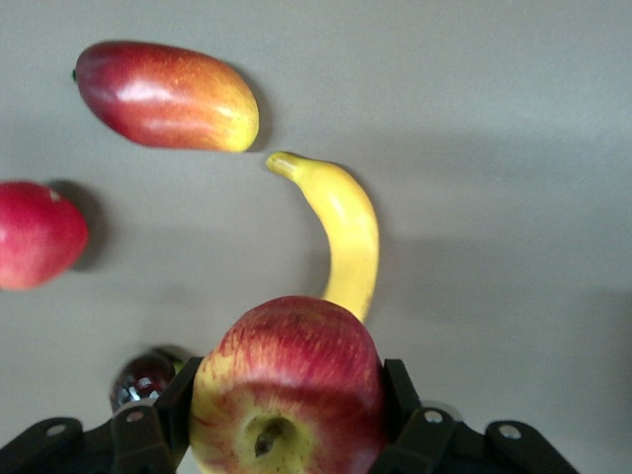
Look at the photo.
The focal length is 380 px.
Of the apple at column 285, row 395 and the yellow banana at column 346, row 232, which lies nearer to the camera?
[A] the yellow banana
[B] the apple
Answer: [B]
the depth at the spot at pixel column 333, row 287?
[A] 0.135 meters
[B] 0.284 meters
[C] 0.596 meters
Answer: [B]
how far is it the spot at pixel column 333, row 287 to the apple at column 285, row 395
[A] 0.349 meters
[B] 0.167 meters
Answer: [B]
What depth does the camera see the spot at pixel column 84, row 199 at?
[A] 0.175 meters
[B] 0.553 meters
[C] 0.982 meters
[D] 0.311 meters
Answer: [D]
What is the Euclidean distance between the yellow banana at column 346, row 232 and the spot at pixel column 483, row 128?
[A] 0.129 meters
[B] 0.084 meters
Answer: [A]
From the camera's point of view, how much farther is the spot at pixel column 68, row 348 than the spot at pixel column 162, row 57?
[A] 0.118 meters
[B] 0.196 meters
[C] 0.071 meters
Answer: [A]
Please tell me the depth of the spot at pixel column 483, row 128 as seen from the camera.
[A] 0.079 meters
[B] 0.530 meters
[C] 0.282 meters
[D] 0.150 meters
Answer: [C]
How far is the spot at pixel column 162, row 57 located from the spot at pixel column 84, row 199?
[A] 0.276 meters
[B] 0.147 meters
Answer: [B]
